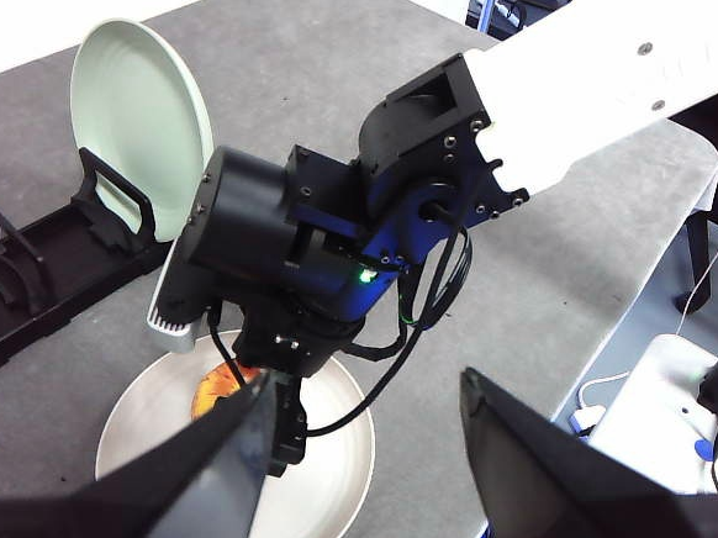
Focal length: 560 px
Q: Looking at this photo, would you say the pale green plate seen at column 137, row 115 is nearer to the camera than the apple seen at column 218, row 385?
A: no
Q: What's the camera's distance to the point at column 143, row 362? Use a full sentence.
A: The distance between the lens and the point at column 143, row 362 is 48.5 centimetres.
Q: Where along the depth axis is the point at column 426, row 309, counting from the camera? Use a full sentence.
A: From where the picture was taken, the point at column 426, row 309 is about 30.3 centimetres away.
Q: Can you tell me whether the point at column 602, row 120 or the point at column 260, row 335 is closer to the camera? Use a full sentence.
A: Out of the point at column 602, row 120 and the point at column 260, row 335, closest to the camera is the point at column 602, row 120.
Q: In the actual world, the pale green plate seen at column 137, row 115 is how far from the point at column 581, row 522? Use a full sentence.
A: The distance of the pale green plate seen at column 137, row 115 from the point at column 581, row 522 is about 55.7 centimetres.
